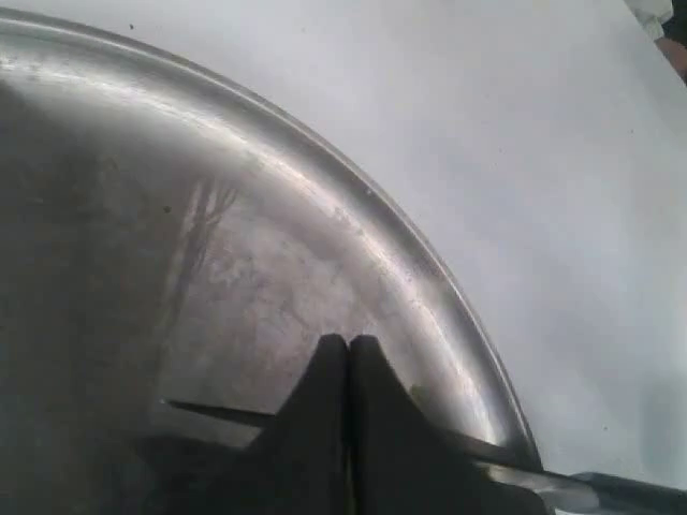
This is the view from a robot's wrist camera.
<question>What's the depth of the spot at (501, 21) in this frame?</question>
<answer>Approximately 35.1 cm.</answer>
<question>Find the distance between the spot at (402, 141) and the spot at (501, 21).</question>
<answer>17.2 cm or so.</answer>
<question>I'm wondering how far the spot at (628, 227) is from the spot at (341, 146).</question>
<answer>It's about 22.2 cm.</answer>
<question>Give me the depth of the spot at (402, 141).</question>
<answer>About 23.4 cm.</answer>
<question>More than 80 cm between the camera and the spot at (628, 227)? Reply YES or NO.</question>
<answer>NO</answer>
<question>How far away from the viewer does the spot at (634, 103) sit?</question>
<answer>Its depth is about 43.5 cm.</answer>
